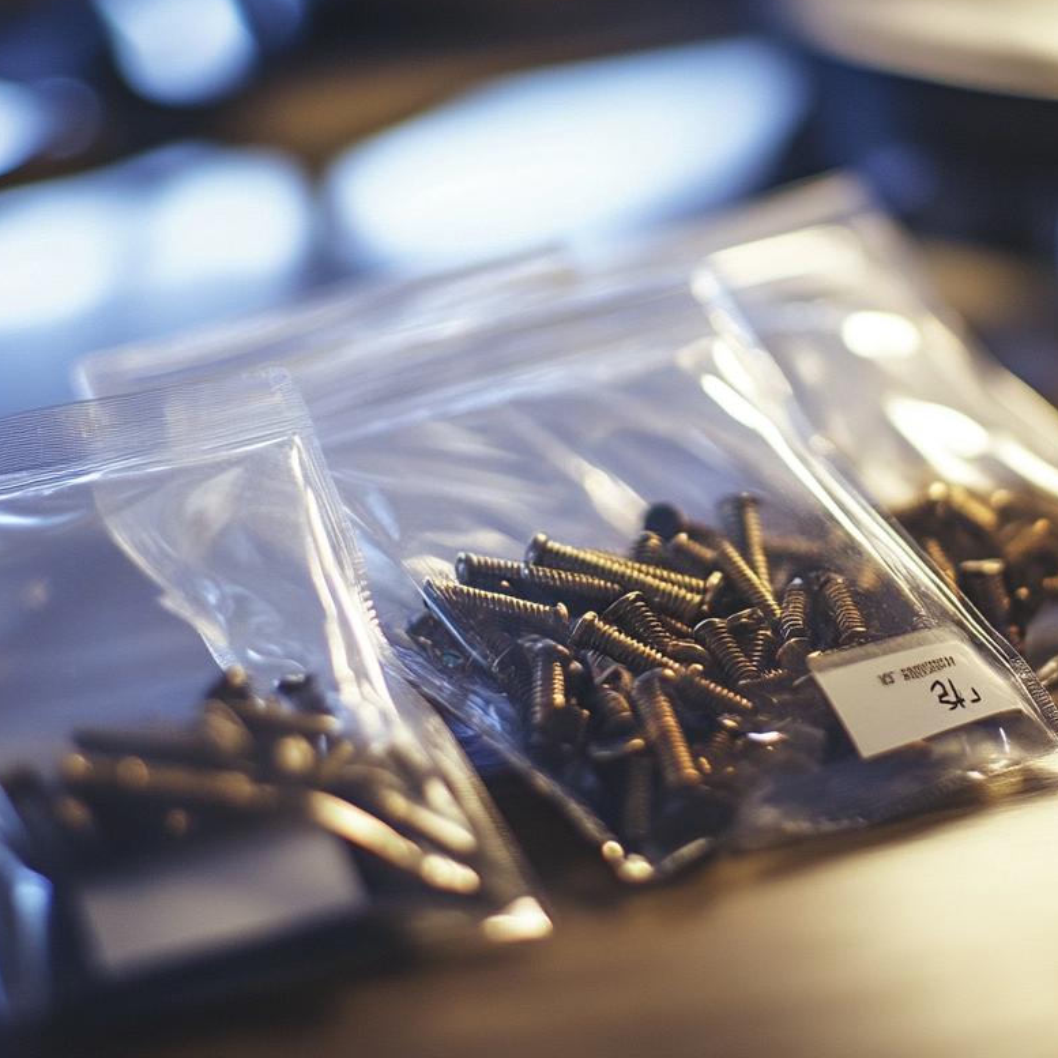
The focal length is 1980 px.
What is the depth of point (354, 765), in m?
0.24
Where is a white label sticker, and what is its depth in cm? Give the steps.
Pixel: (911, 688)
Endpoints: (825, 692), (1011, 681)
Span in pixels = √((1011 - 825)² + (692 - 681)²) = 186 px
True span ≈ 2.4 cm
Depth = focal length × true span / span in pixels = 1980 × 2.4 / 186 = 25.5 cm
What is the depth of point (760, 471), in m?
0.30
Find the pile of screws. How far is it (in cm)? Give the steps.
Pixel: (659, 662)
Endpoints: (410, 633), (873, 637)
Span in pixels = √((873 - 410)² + (637 - 633)²) = 463 px
True span ≈ 6.3 cm
Depth = focal length × true span / span in pixels = 1980 × 6.3 / 463 = 26.9 cm
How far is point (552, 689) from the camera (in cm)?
25.7
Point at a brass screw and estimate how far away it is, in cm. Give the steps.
Pixel: (625, 576)
Endpoints: (530, 545), (704, 602)
Span in pixels = √((704 - 530)² + (602 - 545)²) = 183 px
True span ≈ 2.6 cm
Depth = focal length × true span / span in pixels = 1980 × 2.6 / 183 = 28.1 cm
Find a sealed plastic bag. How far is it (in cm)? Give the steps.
Pixel: (661, 583)
Endpoints: (311, 368), (971, 791)
Span in pixels = √((971 - 311)² + (791 - 368)²) = 784 px
True span ≈ 11.0 cm
Depth = focal length × true span / span in pixels = 1980 × 11.0 / 784 = 27.8 cm
